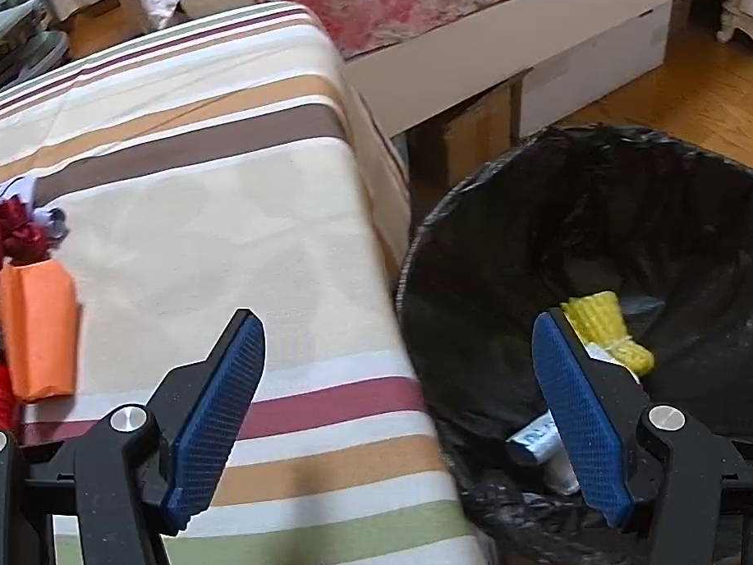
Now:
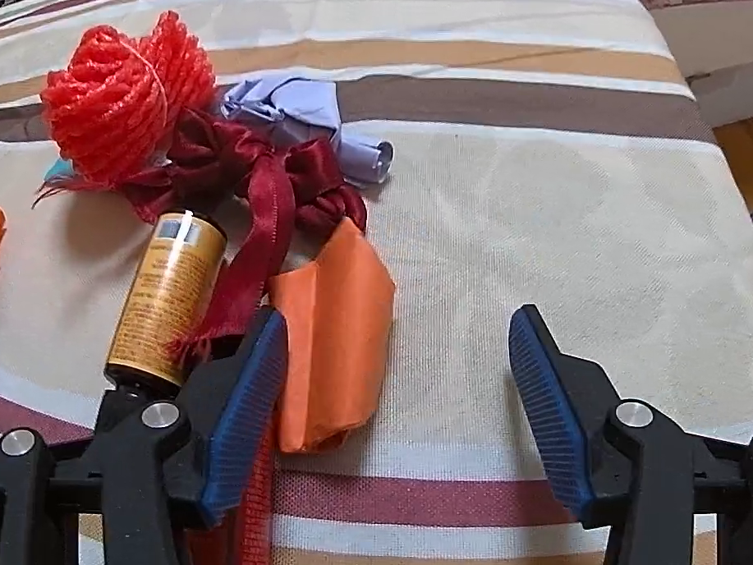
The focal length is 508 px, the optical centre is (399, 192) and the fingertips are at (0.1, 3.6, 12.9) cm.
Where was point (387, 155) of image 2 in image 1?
[60, 218]
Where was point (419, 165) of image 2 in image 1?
[84, 218]
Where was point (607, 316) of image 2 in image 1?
[181, 298]
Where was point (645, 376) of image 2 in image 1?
[202, 340]
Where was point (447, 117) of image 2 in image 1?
[113, 179]
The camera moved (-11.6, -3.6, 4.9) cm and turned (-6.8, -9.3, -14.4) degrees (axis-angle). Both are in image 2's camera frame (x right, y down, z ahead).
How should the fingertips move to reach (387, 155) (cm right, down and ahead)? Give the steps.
Match in image 1: (60, 218)
Lens distortion: too large to triangulate
Depth by eye ≈ 16.9 cm
Right of the camera = (x - centre x) * depth / focal length = (387 - 399) * 16.9 / 508 = -0.4 cm
Down from the camera = (y - centre y) * depth / focal length = (155 - 192) * 16.9 / 508 = -1.2 cm
From the fingertips = (right, down, depth) - fingertips = (-0.4, -1.2, 16.9) - (0.1, 3.6, 12.9) = (-0.5, -4.8, 4.0) cm
Between the fingers? no
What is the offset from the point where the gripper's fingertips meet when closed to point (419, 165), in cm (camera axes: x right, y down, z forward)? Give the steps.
Match in image 1: (84, 218)
Lens distortion: too large to triangulate
Depth by eye ≈ 17.5 cm
Right of the camera = (x - centre x) * depth / focal length = (419 - 399) * 17.5 / 508 = 0.7 cm
Down from the camera = (y - centre y) * depth / focal length = (165 - 192) * 17.5 / 508 = -0.9 cm
From the fingertips = (right, down, depth) - fingertips = (0.7, -0.9, 17.5) - (0.1, 3.6, 12.9) = (0.6, -4.5, 4.6) cm
Between the fingers? no
